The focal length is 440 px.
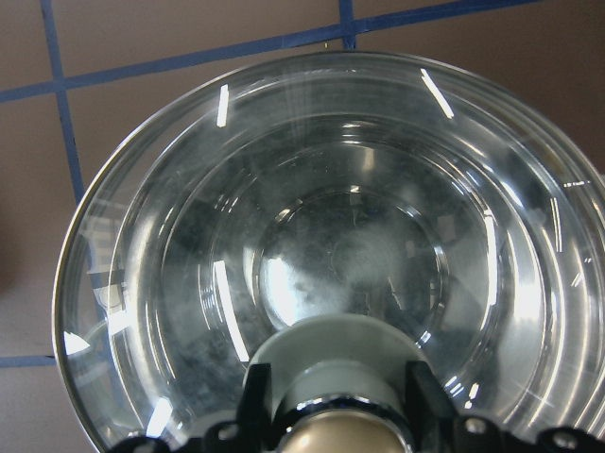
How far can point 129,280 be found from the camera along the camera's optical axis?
0.708 ft

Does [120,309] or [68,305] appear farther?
[120,309]

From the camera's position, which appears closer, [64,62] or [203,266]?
[203,266]

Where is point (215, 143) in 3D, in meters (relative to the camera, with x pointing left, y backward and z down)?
(0.046, -0.217, -0.040)

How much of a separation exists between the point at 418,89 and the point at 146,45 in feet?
0.806

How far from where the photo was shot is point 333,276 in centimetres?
27.3

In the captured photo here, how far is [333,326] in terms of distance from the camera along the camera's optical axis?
163mm

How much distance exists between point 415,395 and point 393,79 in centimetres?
13.6

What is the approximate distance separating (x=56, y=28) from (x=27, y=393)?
327 mm

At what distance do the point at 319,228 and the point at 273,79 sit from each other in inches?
4.03

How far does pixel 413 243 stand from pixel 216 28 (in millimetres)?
223

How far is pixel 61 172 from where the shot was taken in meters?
0.373

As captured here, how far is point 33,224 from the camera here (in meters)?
0.383

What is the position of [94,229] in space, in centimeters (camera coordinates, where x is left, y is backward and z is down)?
(9.4, -19.2, 0.3)

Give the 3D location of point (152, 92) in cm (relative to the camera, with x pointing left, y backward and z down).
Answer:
(12.5, -35.1, -10.6)

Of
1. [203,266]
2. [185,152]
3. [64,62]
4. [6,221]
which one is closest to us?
[185,152]

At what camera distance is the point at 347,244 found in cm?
27.1

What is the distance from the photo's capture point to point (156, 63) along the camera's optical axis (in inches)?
13.69

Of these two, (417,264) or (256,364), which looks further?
(417,264)

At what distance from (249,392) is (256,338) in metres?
0.137

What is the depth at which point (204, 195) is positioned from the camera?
0.235 m

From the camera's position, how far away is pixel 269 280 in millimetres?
273

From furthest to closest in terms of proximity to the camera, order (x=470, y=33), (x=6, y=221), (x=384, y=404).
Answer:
1. (x=6, y=221)
2. (x=470, y=33)
3. (x=384, y=404)
